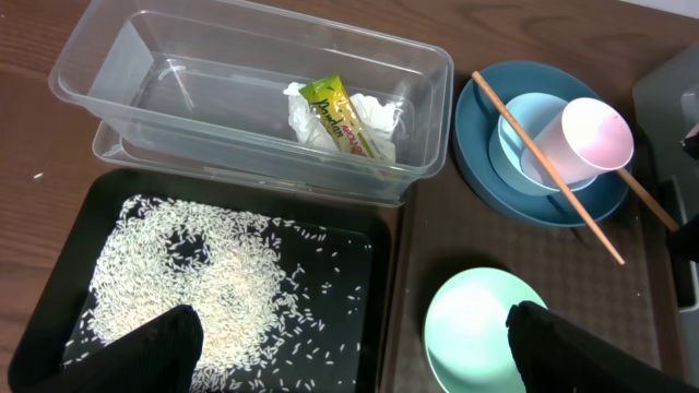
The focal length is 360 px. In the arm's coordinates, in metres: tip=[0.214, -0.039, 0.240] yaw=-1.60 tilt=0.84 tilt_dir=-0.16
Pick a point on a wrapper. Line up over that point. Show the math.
Wrapper: at (344, 115)
Going straight down, the gripper lands at: (308, 332)
Error right in the picture ≈ 0.022 m
Error up in the picture ≈ 0.201 m
Picture right, in the arm's axes = (cos(yaw), sin(yaw)) = (cos(-1.60), sin(-1.60)) = (-0.029, -1.000)
Picture up, in the arm's axes = (-sin(yaw), cos(yaw)) = (1.000, -0.029)
Move = error right · picture right + error up · picture up = 0.022 · (-0.029, -1.000) + 0.201 · (1.000, -0.029) = (0.200, -0.028) m
Target = tip + move = (0.214, -0.039) + (0.200, -0.028) = (0.414, -0.067) m
Length of the move = √(0.200² + (-0.028)²) = 0.202 m
Lined up before the move (within 0.02 m)? 0.202 ≥ 0.02, so no
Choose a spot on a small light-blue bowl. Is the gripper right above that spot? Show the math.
Small light-blue bowl: at (524, 120)
Going straight down, the gripper lands at: (308, 332)
Error right in the picture ≈ 0.222 m
Error up in the picture ≈ 0.221 m
Picture right, in the arm's axes = (cos(yaw), sin(yaw)) = (cos(-1.60), sin(-1.60)) = (-0.029, -1.000)
Picture up, in the arm's axes = (-sin(yaw), cos(yaw)) = (1.000, -0.029)
Move = error right · picture right + error up · picture up = 0.222 · (-0.029, -1.000) + 0.221 · (1.000, -0.029) = (0.215, -0.228) m
Target = tip + move = (0.214, -0.039) + (0.215, -0.228) = (0.429, -0.267) m
Length of the move = √(0.215² + (-0.228)²) = 0.313 m
Lined up (within 0.02 m)? 0.313 ≥ 0.02, so no
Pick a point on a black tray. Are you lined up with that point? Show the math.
Black tray: at (350, 272)
Going straight down, the gripper lands at: (308, 332)
Error right in the picture ≈ 0.037 m
Error up in the picture ≈ 0.056 m
Picture right, in the arm's axes = (cos(yaw), sin(yaw)) = (cos(-1.60), sin(-1.60)) = (-0.029, -1.000)
Picture up, in the arm's axes = (-sin(yaw), cos(yaw)) = (1.000, -0.029)
Move = error right · picture right + error up · picture up = 0.037 · (-0.029, -1.000) + 0.056 · (1.000, -0.029) = (0.055, -0.039) m
Target = tip + move = (0.214, -0.039) + (0.055, -0.039) = (0.269, -0.078) m
Length of the move = √(0.055² + (-0.039)²) = 0.067 m
Lined up (within 0.02 m)? 0.067 ≥ 0.02, so no
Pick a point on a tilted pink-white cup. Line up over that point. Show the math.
Tilted pink-white cup: at (595, 138)
Going straight down, the gripper lands at: (308, 332)
Error right in the picture ≈ 0.274 m
Error up in the picture ≈ 0.185 m
Picture right, in the arm's axes = (cos(yaw), sin(yaw)) = (cos(-1.60), sin(-1.60)) = (-0.029, -1.000)
Picture up, in the arm's axes = (-sin(yaw), cos(yaw)) = (1.000, -0.029)
Move = error right · picture right + error up · picture up = 0.274 · (-0.029, -1.000) + 0.185 · (1.000, -0.029) = (0.177, -0.279) m
Target = tip + move = (0.214, -0.039) + (0.177, -0.279) = (0.391, -0.318) m
Length of the move = √(0.177² + (-0.279)²) = 0.330 m
Lined up before the move (within 0.02 m)? 0.330 ≥ 0.02, so no
